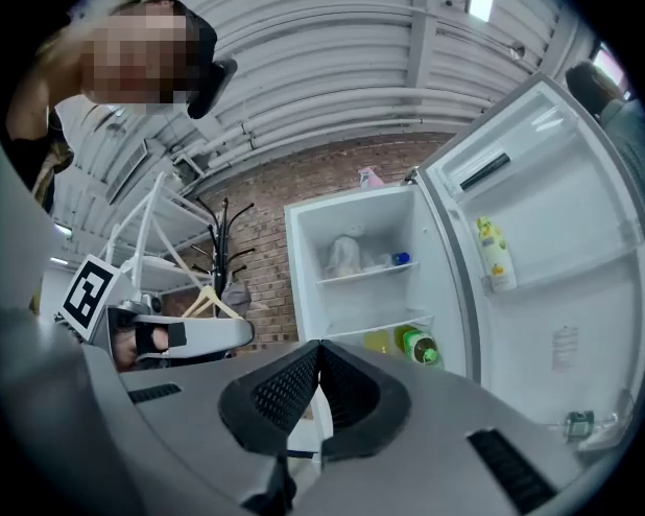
[request] How much distance lies between the coat stand at <222, 251> and point <337, 176>, point to point?
(A) 101.4cm (B) 48.8cm
[reply] (A) 101.4cm
[request] What's the range from the camera to the coat stand at <222, 251>?
(A) 46.1cm (B) 68.2cm
[reply] (B) 68.2cm
[request] how far away is the green bottle at <417, 347> from the camera in this shot
(A) 97.3cm (B) 46.0cm
[reply] (B) 46.0cm
[request] For this image, determine the depth of point <378, 345>.
(A) 53.3cm (B) 75.7cm
[reply] (A) 53.3cm
[request] From the camera's viewpoint, is point <337, 176> closer in than point <212, 174>?
(A) Yes (B) No
[reply] (A) Yes
